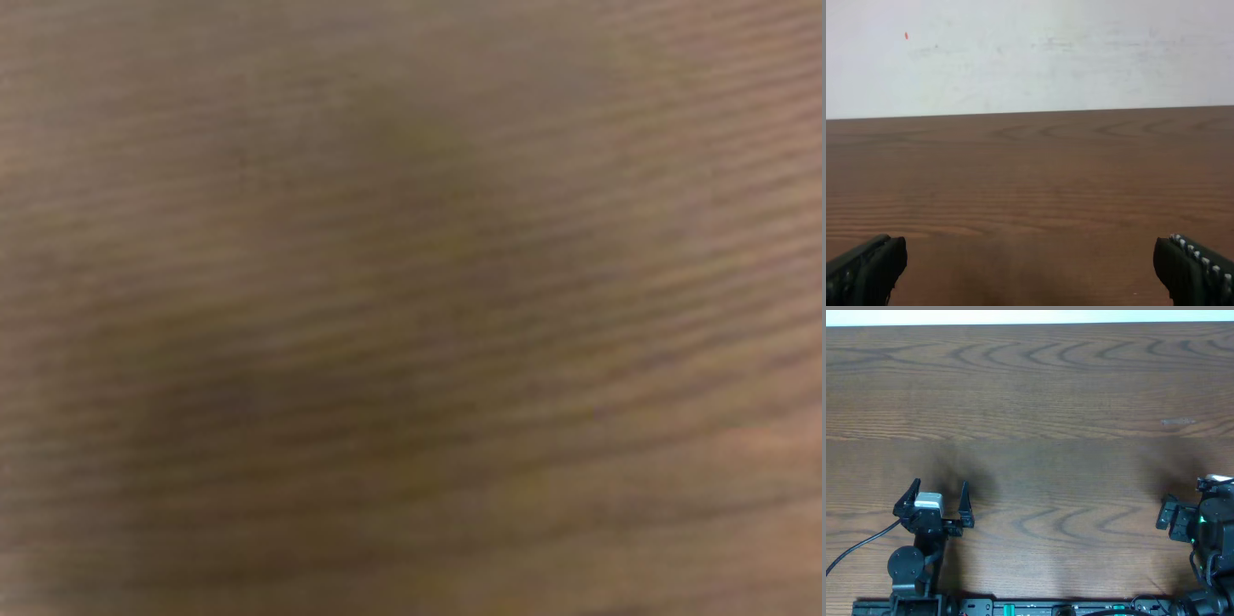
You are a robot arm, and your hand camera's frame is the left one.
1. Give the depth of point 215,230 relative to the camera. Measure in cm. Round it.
Its depth is about 27 cm.
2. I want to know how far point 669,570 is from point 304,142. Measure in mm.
Close to 121 mm.
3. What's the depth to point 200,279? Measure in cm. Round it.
Estimated at 27 cm.
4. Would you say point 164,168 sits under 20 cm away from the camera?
no
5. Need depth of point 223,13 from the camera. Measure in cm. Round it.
About 29 cm from the camera.
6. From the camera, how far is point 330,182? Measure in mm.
About 280 mm.
